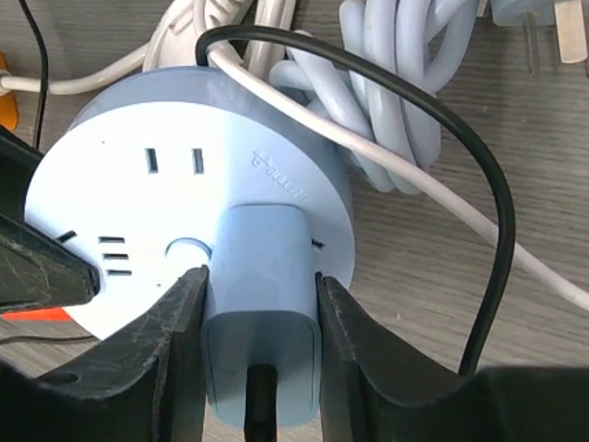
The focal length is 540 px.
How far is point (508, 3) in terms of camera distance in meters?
0.157

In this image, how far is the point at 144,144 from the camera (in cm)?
14.1

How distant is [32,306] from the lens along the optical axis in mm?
163

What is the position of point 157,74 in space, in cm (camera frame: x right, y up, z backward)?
(-3.8, 4.1, -14.9)

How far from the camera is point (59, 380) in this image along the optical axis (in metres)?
0.071

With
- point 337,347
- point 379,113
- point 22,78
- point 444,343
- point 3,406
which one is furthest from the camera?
point 22,78

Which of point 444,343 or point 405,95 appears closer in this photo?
point 405,95

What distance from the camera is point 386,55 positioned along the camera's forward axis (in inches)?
5.65

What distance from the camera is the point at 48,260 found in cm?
15.4

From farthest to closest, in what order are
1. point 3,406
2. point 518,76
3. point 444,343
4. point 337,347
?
point 444,343, point 518,76, point 337,347, point 3,406

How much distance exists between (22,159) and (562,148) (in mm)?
177

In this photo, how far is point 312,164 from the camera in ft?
0.470

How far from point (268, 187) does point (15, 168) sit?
8.9 cm

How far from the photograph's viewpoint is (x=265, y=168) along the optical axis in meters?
0.144

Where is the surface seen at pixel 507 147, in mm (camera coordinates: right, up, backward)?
(72, 25, -185)

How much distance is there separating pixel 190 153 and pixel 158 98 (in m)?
0.016

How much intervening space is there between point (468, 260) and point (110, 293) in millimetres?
125

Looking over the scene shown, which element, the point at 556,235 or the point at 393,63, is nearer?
the point at 393,63

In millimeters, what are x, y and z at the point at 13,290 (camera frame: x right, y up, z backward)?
(-85, -21, -159)

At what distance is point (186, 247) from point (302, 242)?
3.8 centimetres

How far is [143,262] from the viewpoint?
6.38 inches

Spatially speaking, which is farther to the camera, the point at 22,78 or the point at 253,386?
the point at 22,78

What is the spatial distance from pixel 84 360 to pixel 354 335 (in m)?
0.046
